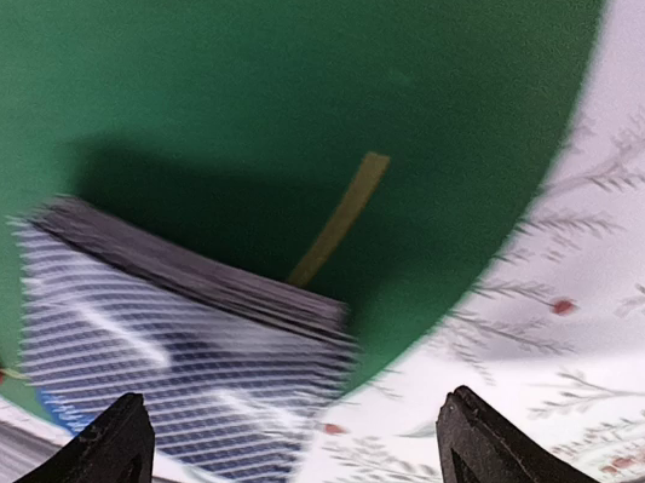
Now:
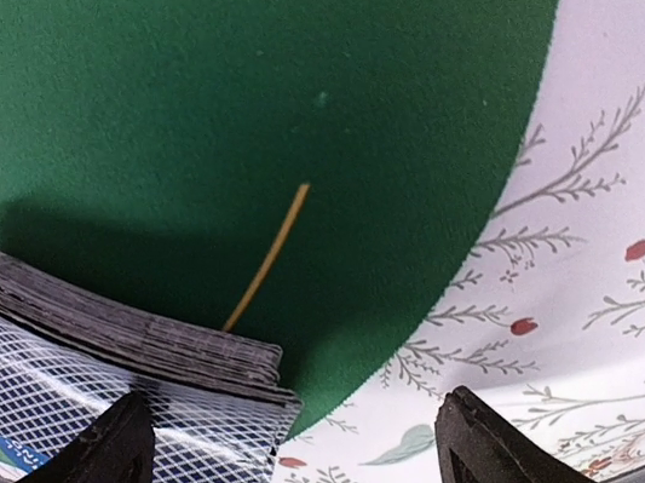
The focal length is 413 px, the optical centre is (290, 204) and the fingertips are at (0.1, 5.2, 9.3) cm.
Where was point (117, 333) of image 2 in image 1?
[187, 278]
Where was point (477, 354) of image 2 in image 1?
[519, 330]
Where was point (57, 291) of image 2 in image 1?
[134, 239]
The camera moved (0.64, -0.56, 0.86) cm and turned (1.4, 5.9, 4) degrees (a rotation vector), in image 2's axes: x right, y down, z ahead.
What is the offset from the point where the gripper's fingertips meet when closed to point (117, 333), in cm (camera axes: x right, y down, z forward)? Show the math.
Same point in image 1: (187, 278)
Lens distortion: too large to triangulate
Depth ≈ 8.0 cm
Right of the camera ≈ -3.7 cm
Down from the camera ≈ 2.7 cm
From the fingertips = (right, down, depth) - fingertips = (-3.7, 2.7, 8.0) - (0.1, 5.2, 9.3) = (-3.8, -2.5, -1.3) cm
Between the fingers? no
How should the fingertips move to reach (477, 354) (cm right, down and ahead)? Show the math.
Same point in image 1: (519, 330)
Lens distortion: significant, but it mostly cancels in the depth
Without the rotation = (519, 330) rotated by (-1.4, -5.9, -4) degrees = (476, 320)
Disparity in y = 320 - 354 = -34 px
Pixels from centre = 320 - 204 = 116 px
Depth = (focal length × move down - pixels from centre × move ahead) / disparity = (413 × (-0.56) - 116 × 0.86) / (-34) = (-231.28 - 99.76) / (-34) = -331.04 / (-34) = 9.7 cm
Right of the camera ≈ 5.0 cm
Down from the camera ≈ 4.0 cm
From the fingertips = (right, down, depth) - fingertips = (5.0, 4.0, 9.7) - (0.1, 5.2, 9.3) = (4.9, -1.2, 0.4) cm
Between the fingers? maybe
